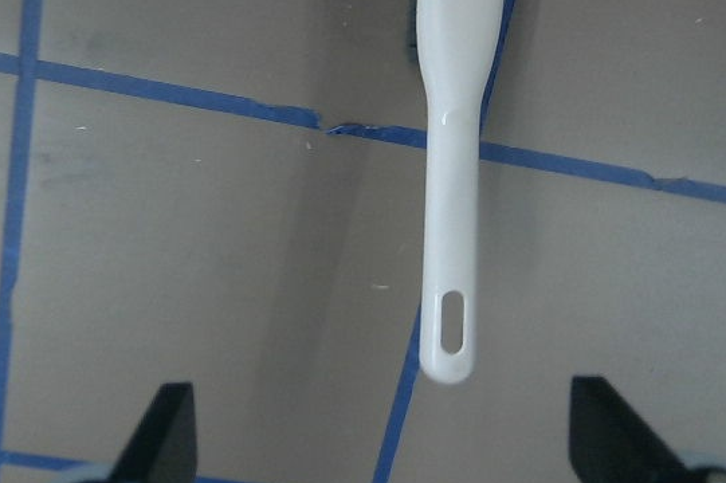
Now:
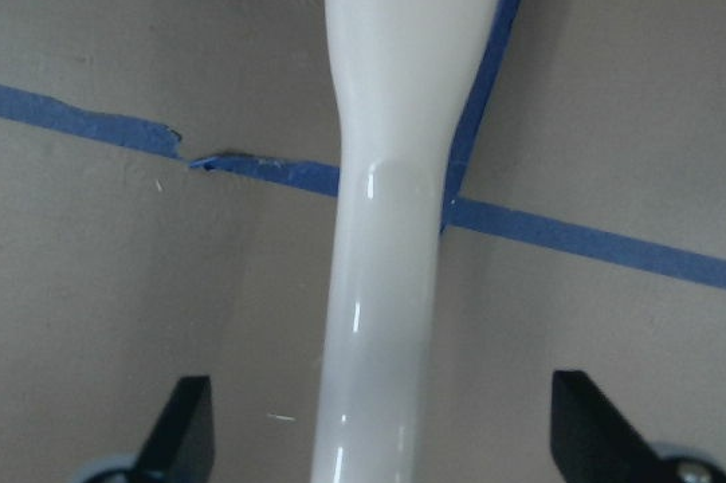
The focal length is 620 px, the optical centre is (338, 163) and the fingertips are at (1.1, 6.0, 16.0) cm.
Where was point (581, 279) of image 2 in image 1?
[554, 187]
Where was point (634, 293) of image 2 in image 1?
[585, 193]
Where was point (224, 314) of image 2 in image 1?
[346, 222]
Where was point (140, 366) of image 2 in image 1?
[295, 259]
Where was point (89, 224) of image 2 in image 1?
[268, 171]
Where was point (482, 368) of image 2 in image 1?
[499, 246]
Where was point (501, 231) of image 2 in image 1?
[505, 160]
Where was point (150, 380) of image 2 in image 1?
[301, 267]
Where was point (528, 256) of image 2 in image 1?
[522, 174]
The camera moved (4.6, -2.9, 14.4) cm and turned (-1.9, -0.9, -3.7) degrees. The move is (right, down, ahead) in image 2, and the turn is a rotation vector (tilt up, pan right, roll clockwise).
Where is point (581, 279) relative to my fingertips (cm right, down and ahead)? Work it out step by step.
In image 1: (554, 187)
Lens distortion: small
Without the rotation = (554, 187) rotated by (1.9, 0.9, 3.7) degrees = (563, 181)
Shift in y = 181 − 279 = -98 px
Pixels from centre = 181 − 163 = 18 px
Depth = (focal length × move down − pixels from centre × move ahead) ÷ shift = (620 × (-2.9) − 18 × 14.4) ÷ (-98) = (-1798 − 259.2) ÷ (-98) = -2057.2 ÷ (-98) = 21.0 cm
Right of the camera = (x − centre x) × depth ÷ focal length = (581 − 338) × 21.0 ÷ 620 = 8.2 cm
Down from the camera = (y − centre y) × depth ÷ focal length = (279 − 163) × 21.0 ÷ 620 = 3.9 cm
From the fingertips = (right, down, depth) − fingertips = (8.2, 3.9, 21.0) − (1.1, 6.0, 16.0) = (7.1, -2.1, 5.0) cm
Between the fingers? no
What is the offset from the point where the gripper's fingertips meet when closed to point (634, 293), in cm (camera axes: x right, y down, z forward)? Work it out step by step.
In image 1: (585, 193)
Lens distortion: small
Without the rotation = (585, 193) rotated by (1.9, 0.9, 3.7) degrees = (594, 189)
Shift in y = 189 − 293 = -104 px
Pixels from centre = 189 − 163 = 26 px
Depth = (focal length × move down − pixels from centre × move ahead) ÷ shift = (620 × (-2.9) − 26 × 14.4) ÷ (-104) = (-1798 − 374.4) ÷ (-104) = -2172.4 ÷ (-104) = 20.9 cm
Right of the camera = (x − centre x) × depth ÷ focal length = (634 − 338) × 20.9 ÷ 620 = 10.0 cm
Down from the camera = (y − centre y) × depth ÷ focal length = (293 − 163) × 20.9 ÷ 620 = 4.4 cm
From the fingertips = (right, down, depth) − fingertips = (10.0, 4.4, 20.9) − (1.1, 6.0, 16.0) = (8.9, -1.6, 4.9) cm
Between the fingers? no
